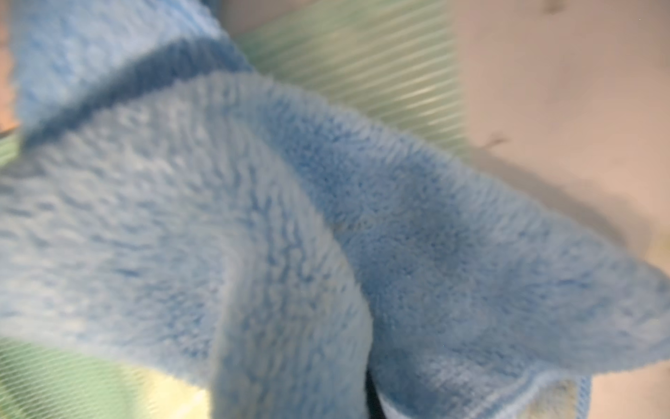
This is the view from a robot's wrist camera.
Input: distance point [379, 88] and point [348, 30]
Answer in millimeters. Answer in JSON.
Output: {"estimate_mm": 16}
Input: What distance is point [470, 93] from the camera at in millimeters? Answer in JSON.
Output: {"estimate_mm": 67}
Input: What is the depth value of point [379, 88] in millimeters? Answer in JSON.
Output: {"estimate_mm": 69}
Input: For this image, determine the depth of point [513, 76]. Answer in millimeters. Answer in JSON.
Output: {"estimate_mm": 64}
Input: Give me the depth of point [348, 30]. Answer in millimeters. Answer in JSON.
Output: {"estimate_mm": 65}
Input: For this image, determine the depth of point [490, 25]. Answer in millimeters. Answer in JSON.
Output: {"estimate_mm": 62}
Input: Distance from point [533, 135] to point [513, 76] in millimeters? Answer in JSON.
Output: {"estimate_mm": 17}
